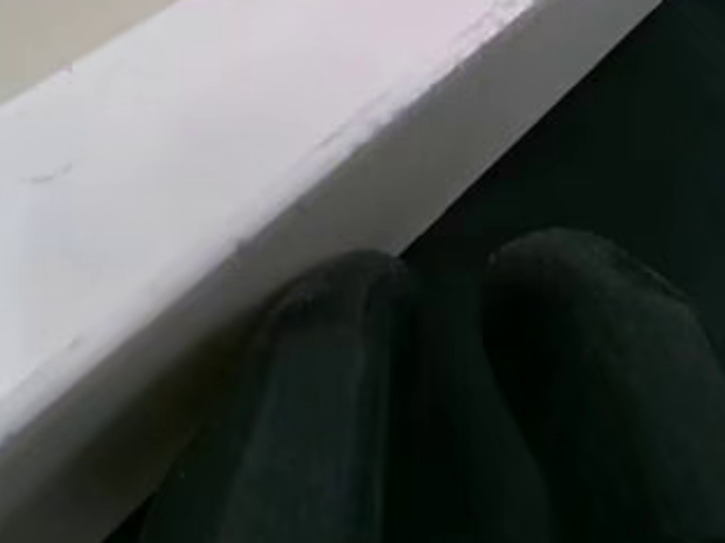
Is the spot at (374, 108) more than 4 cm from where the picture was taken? Yes.
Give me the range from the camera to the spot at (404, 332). 7.9 cm, roughly.
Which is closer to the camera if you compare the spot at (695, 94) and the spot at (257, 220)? the spot at (257, 220)
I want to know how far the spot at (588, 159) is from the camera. Roughly 16.7 cm from the viewpoint.
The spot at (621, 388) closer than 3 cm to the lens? No.
